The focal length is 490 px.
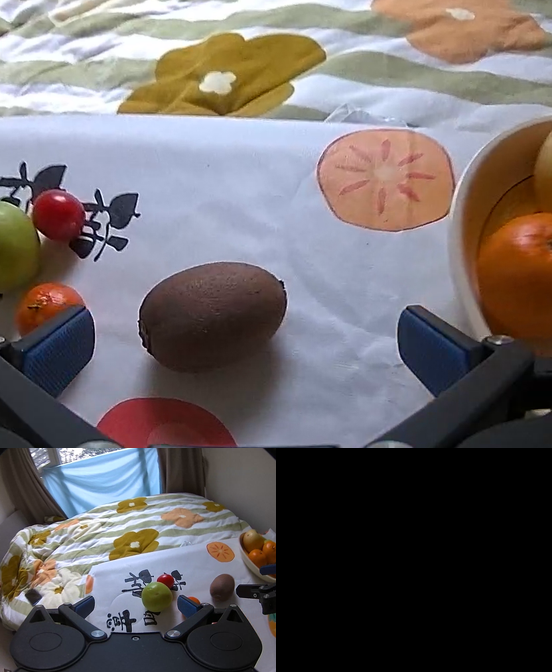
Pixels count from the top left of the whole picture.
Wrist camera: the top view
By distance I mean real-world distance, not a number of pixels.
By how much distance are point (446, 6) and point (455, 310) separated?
68.4 centimetres

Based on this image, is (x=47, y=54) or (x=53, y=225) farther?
(x=47, y=54)

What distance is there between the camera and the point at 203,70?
69.2 cm

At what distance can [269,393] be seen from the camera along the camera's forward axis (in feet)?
0.695

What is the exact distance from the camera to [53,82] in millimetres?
751

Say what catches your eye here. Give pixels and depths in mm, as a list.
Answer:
- kiwi (213,315): 202 mm

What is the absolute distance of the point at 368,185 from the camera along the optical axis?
282 mm

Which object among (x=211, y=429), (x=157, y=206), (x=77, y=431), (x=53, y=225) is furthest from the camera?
(x=157, y=206)

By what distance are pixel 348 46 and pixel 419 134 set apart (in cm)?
42.7

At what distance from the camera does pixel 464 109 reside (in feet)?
1.932

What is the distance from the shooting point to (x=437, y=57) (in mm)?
653

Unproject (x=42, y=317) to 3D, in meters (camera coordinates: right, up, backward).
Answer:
(-0.109, -0.046, -0.212)

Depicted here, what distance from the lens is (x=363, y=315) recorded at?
0.761 ft

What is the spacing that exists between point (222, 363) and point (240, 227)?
88 millimetres

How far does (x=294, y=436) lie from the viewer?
19.8 cm

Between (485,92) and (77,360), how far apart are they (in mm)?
628

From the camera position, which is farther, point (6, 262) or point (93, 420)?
point (6, 262)

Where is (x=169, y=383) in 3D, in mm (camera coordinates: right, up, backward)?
(-48, -75, -218)
